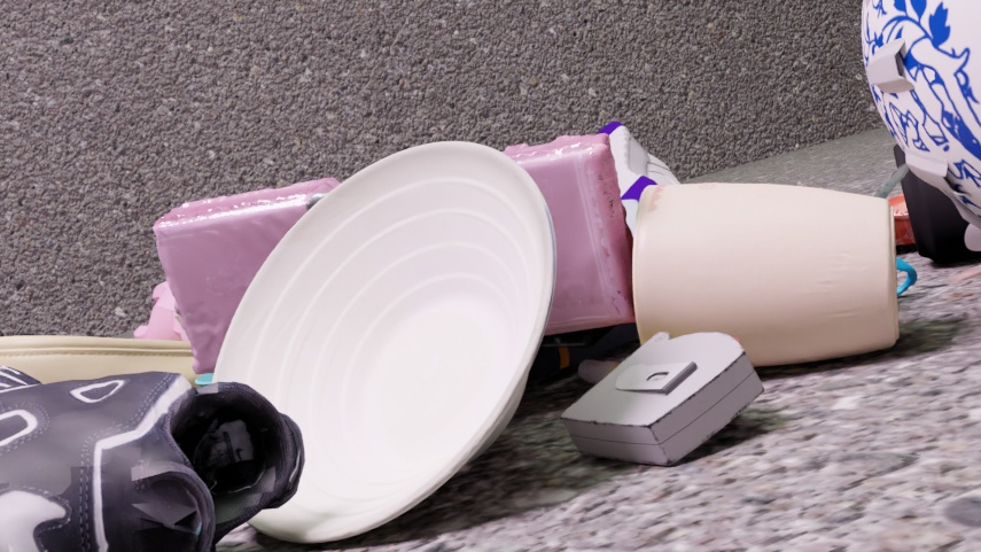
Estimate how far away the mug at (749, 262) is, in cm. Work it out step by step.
Edge pixels: (631, 274), (896, 274)
Actual size ~ 12.0 cm
Size in pixels = 896 - 631 = 265 px
Focal length ~ 1050 px
Distance from the camera = focal length * actual size / size in pixels = 1050 * 12.0 / 265 = 47.5 cm
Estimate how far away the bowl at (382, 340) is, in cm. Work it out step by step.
Edge pixels: (385, 158), (382, 524)
Actual size ~ 15.1 cm
Size in pixels = sqrt((385 - 382)**2 + (524 - 158)**2) = 366 px
Distance from the camera = focal length * actual size / size in pixels = 1050 * 15.1 / 366 = 43.3 cm
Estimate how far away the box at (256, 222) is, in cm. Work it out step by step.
Edge pixels: (176, 307), (628, 227)
Actual size ~ 23.8 cm
Size in pixels = sqrt((628 - 176)**2 + (307 - 227)**2) = 459 px
Distance from the camera = focal length * actual size / size in pixels = 1050 * 23.8 / 459 = 54.4 cm
